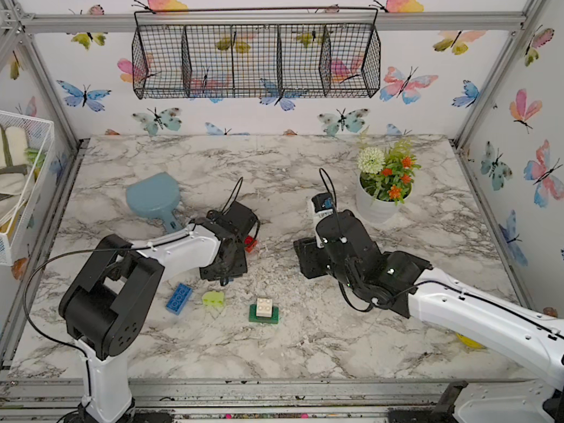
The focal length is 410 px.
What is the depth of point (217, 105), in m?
1.18
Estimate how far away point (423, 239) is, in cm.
102.6
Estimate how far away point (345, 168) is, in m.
1.18
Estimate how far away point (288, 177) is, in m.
1.16
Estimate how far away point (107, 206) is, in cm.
109.5
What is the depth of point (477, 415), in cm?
60.3
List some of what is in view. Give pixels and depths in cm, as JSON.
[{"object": "green long lego brick", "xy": [273, 319], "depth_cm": 88.1}, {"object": "lime green lego brick", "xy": [211, 298], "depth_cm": 90.0}, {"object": "blue long lego brick", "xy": [178, 299], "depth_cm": 90.7}, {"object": "white pot with flowers", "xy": [385, 181], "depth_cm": 96.2}]
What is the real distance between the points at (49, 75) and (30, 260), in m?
0.48
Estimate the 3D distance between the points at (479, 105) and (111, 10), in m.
1.00
